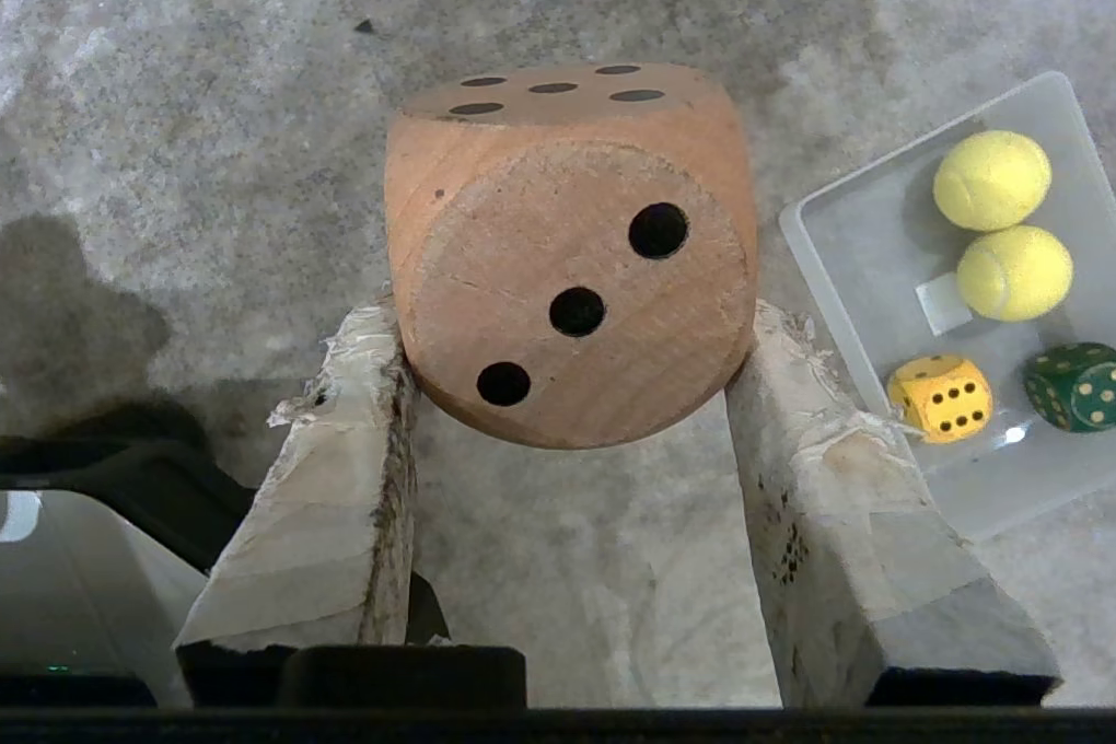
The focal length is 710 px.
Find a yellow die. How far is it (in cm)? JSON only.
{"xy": [939, 396], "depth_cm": 48.3}
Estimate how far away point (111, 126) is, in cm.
54.1
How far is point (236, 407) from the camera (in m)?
0.577
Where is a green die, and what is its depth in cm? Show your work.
Pixel: (1081, 386)
Edge pixels: (1077, 342), (1087, 432)
Apparent size = sqrt((1087 - 1077)^2 + (432 - 342)^2) = 91 px
Real size: about 6.4 cm
Depth = focal length * real size / apparent size = 710 * 6.4 / 91 = 49.9 cm
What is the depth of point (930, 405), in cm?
48.4
